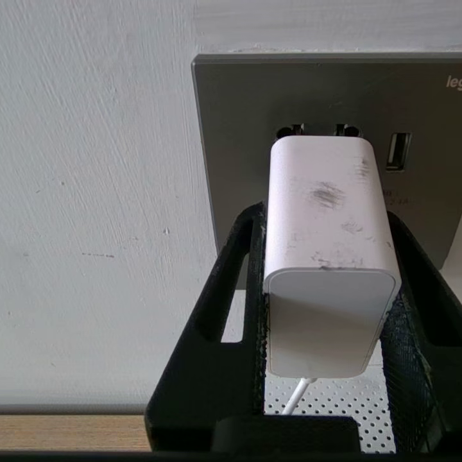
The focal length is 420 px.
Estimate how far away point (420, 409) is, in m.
0.08
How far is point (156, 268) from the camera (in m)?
0.19
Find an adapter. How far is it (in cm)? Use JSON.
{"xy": [324, 219], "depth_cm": 10.1}
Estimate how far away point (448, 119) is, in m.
0.13
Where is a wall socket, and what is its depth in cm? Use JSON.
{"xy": [448, 161], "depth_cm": 13.9}
